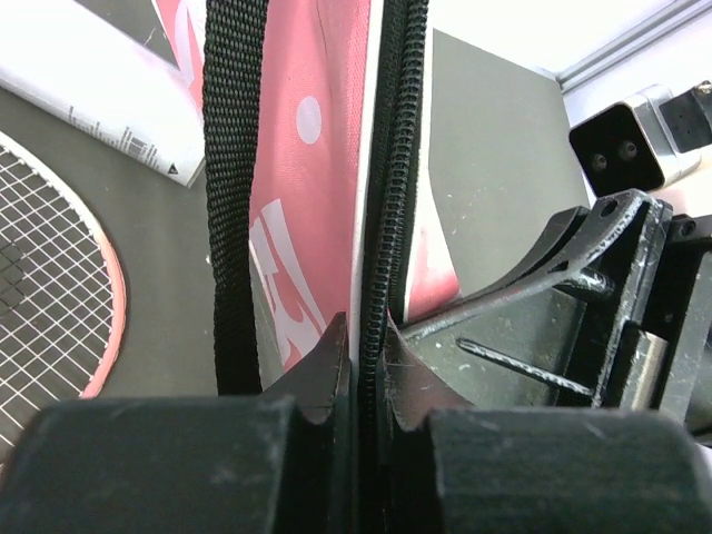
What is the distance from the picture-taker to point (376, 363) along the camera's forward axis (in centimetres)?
10.0

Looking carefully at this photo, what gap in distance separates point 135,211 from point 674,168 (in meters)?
0.304

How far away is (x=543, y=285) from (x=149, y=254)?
9.74 inches

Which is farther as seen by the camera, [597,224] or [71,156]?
[71,156]

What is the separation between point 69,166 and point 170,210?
0.213ft

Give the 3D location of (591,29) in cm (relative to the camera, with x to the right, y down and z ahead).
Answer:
(33.8, -35.1, 63.2)

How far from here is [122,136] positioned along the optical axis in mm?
279

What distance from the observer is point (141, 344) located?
0.274 meters

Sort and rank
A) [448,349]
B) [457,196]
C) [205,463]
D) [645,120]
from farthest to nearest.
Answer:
[457,196], [645,120], [448,349], [205,463]

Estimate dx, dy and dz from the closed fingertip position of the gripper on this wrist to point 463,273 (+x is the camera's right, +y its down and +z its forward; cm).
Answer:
(10.7, -1.3, 31.2)

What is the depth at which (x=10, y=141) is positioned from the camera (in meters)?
0.252

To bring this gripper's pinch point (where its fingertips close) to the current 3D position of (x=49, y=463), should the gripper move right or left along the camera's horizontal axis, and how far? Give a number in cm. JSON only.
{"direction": "left", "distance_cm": 2.4}

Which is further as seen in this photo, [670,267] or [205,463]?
[670,267]

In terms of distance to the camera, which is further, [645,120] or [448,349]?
[645,120]

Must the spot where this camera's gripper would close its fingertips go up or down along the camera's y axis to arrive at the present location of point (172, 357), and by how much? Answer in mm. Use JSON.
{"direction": "down", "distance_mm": 40}

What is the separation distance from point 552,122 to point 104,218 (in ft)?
2.063

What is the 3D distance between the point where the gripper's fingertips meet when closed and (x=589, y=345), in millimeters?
83

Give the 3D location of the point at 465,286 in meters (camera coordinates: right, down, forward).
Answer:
(0.109, 0.020, 0.458)

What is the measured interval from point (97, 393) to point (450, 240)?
1.123ft

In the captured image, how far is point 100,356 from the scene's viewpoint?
25.5cm

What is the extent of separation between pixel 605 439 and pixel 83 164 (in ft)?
1.072

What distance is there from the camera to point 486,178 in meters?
0.526

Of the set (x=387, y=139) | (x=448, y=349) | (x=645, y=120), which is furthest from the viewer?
(x=645, y=120)

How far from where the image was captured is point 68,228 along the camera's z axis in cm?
26.0

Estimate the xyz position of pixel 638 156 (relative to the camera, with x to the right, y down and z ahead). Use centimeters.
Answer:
(12.0, -4.8, 18.6)

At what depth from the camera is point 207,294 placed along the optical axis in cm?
30.5

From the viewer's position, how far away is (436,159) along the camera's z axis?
0.481 meters
